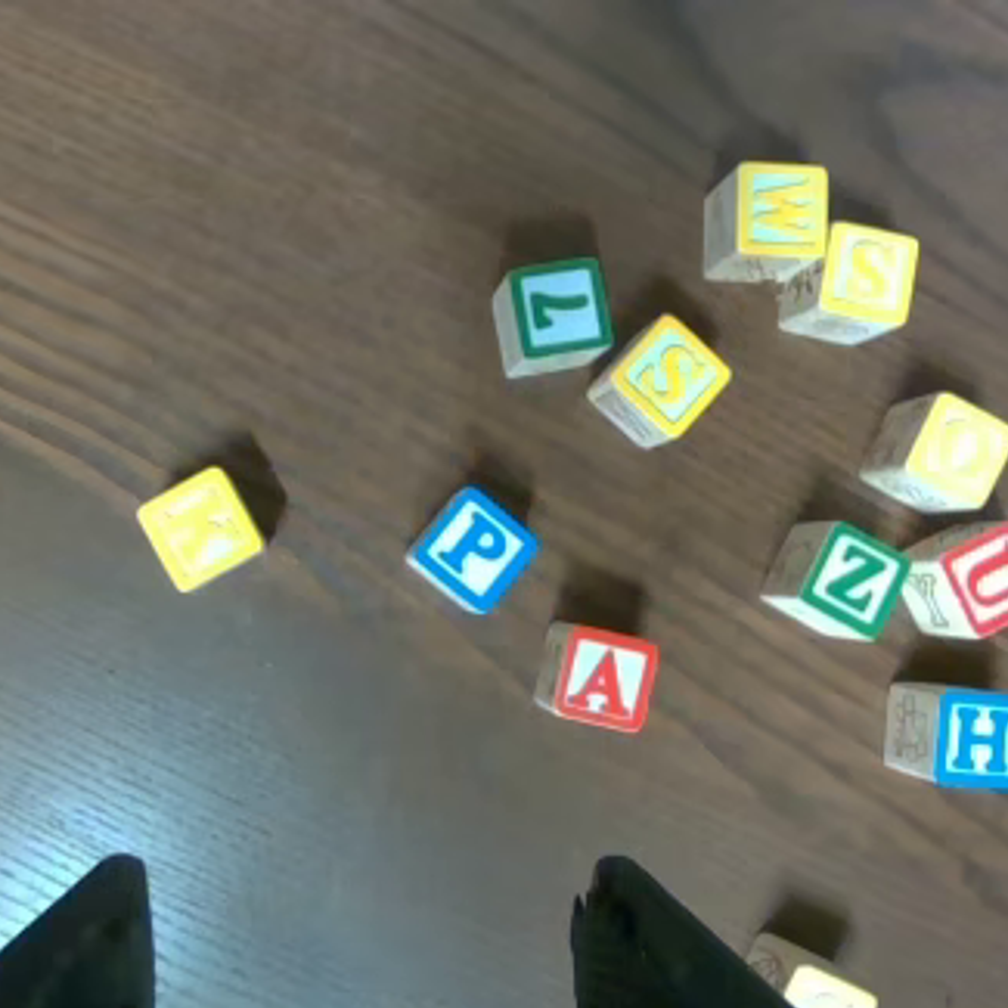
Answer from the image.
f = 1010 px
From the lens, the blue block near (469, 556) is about thirty-two centimetres away.
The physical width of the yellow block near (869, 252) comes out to three centimetres.
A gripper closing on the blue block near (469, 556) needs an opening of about three centimetres.
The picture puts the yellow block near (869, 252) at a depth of thirty-three centimetres.
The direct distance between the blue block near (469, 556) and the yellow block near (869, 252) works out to sixteen centimetres.
